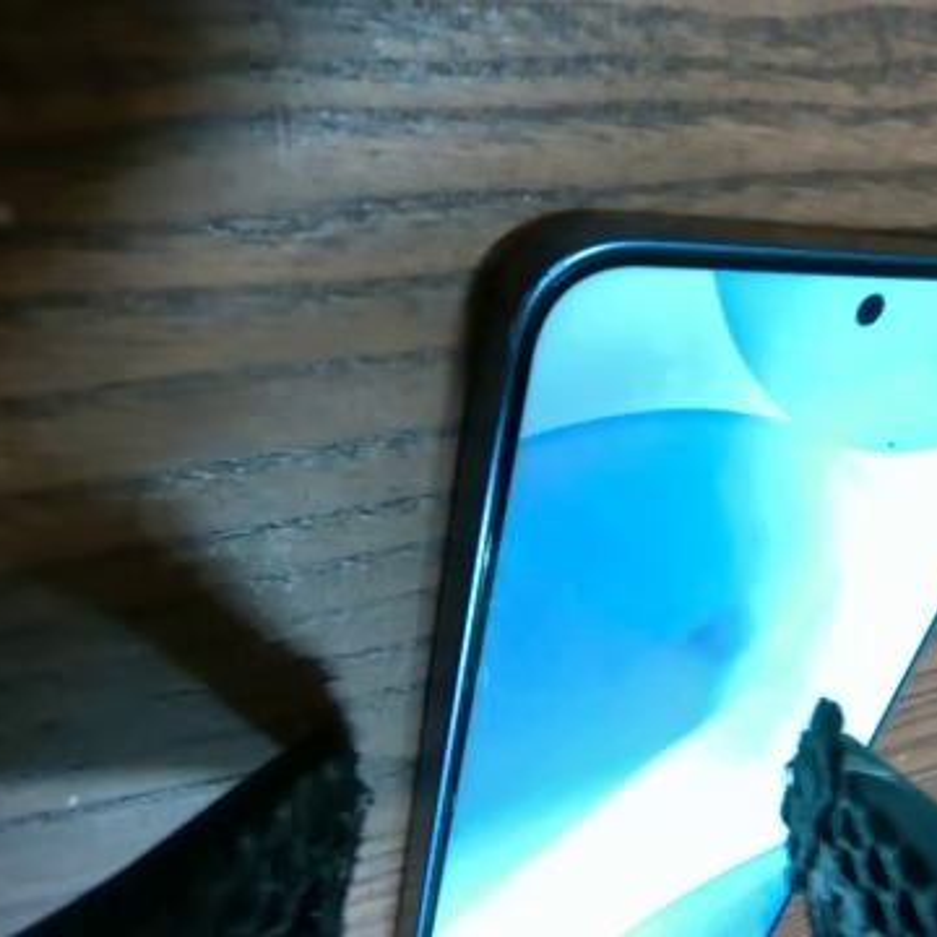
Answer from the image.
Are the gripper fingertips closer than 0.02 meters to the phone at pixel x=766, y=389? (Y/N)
N.
